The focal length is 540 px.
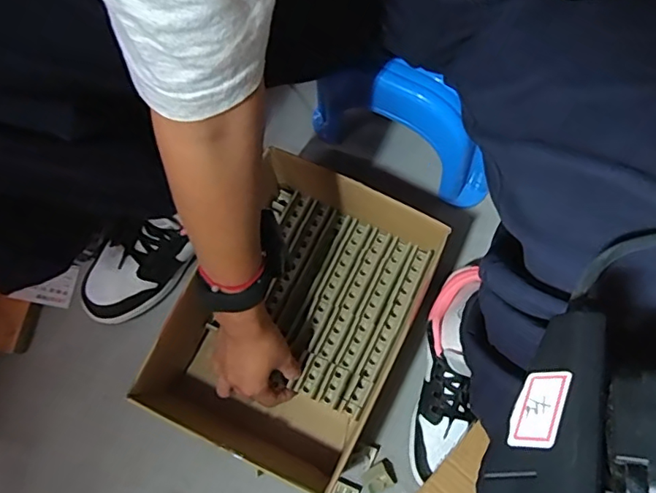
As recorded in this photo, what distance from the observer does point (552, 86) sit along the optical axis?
30.8 centimetres

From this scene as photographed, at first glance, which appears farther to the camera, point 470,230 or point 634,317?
point 470,230

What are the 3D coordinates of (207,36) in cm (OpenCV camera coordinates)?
(-5.6, -9.8, 25.9)

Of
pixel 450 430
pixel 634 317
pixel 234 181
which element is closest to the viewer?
pixel 634 317

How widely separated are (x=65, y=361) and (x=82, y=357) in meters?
0.02

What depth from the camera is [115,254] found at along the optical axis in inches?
25.59

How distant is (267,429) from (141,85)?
0.44 meters

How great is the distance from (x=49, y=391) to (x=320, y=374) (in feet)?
1.05

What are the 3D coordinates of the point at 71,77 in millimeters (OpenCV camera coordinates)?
(-157, -104, 347)

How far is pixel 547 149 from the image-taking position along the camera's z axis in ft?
0.94

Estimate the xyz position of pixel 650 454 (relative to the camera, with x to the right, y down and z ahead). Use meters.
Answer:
(0.077, 0.050, 0.121)

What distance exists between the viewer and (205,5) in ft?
0.79

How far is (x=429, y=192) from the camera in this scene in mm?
704

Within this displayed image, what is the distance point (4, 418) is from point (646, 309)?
0.69m

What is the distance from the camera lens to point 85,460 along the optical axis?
62.8 centimetres

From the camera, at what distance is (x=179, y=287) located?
2.219 feet

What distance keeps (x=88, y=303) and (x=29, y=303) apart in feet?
0.30

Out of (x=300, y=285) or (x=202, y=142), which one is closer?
(x=202, y=142)

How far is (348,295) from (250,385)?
0.16 metres

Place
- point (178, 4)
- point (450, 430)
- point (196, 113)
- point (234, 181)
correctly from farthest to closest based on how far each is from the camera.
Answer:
1. point (450, 430)
2. point (234, 181)
3. point (196, 113)
4. point (178, 4)

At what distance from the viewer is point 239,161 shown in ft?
1.18

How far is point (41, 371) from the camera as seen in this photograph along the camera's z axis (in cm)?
65.9
